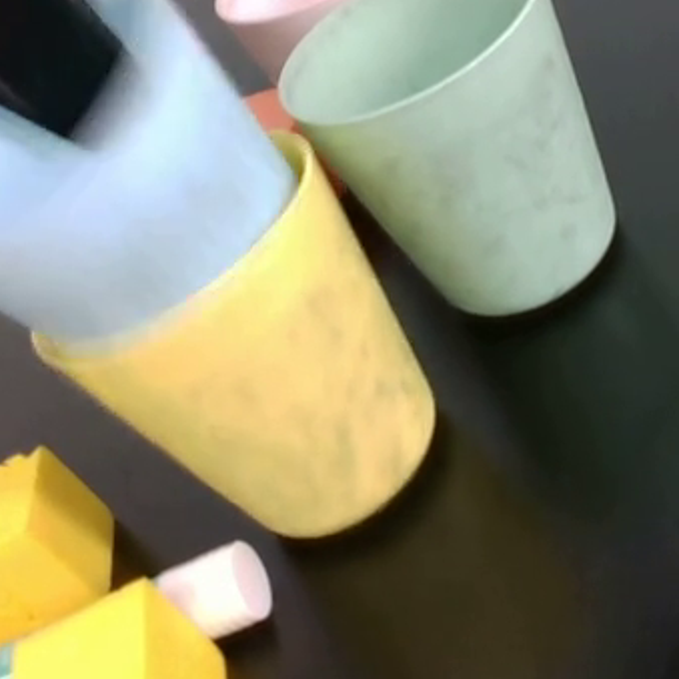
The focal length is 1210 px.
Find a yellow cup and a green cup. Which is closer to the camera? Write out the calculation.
Yellow cup: pixel (281, 381), depth ≈ 27.5 cm
Green cup: pixel (471, 161), depth ≈ 31.0 cm
Compare the depths: 27.5 < 31.0
Closer: yellow cup
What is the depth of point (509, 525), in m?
0.297
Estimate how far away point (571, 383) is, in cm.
32.5
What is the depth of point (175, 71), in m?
0.235
